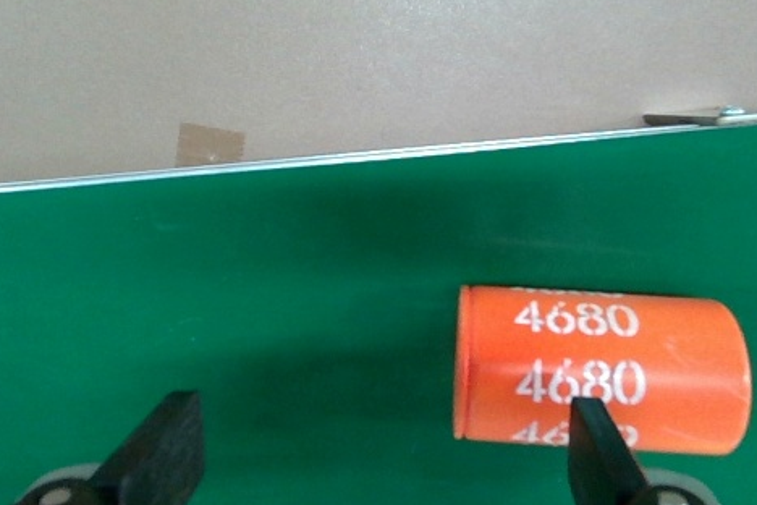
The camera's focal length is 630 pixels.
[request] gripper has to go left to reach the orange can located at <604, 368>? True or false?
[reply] false
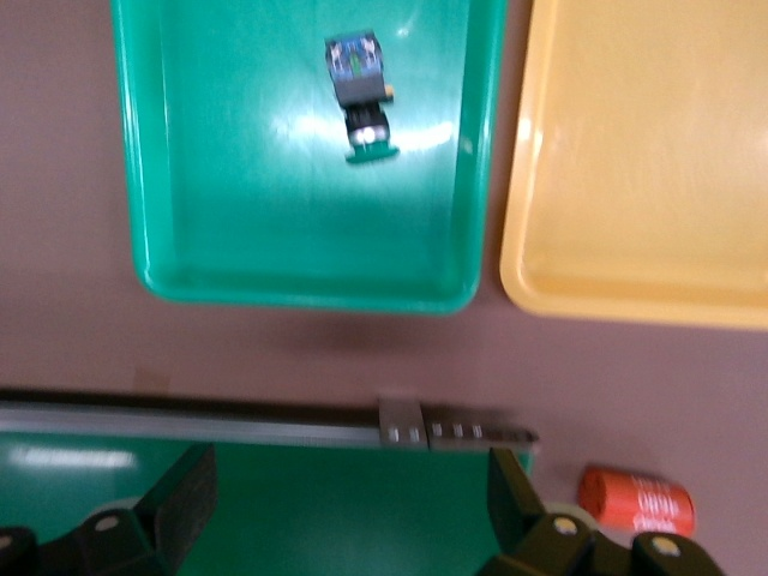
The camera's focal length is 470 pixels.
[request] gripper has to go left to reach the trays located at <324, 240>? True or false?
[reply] true
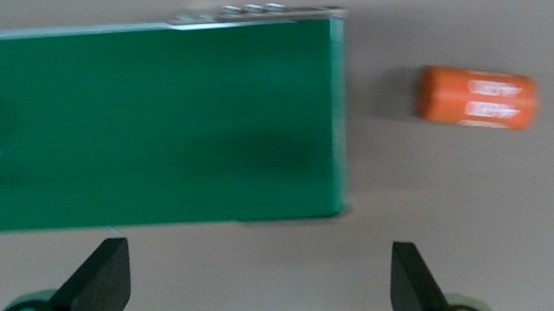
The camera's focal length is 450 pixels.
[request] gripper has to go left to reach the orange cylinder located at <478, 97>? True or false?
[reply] false
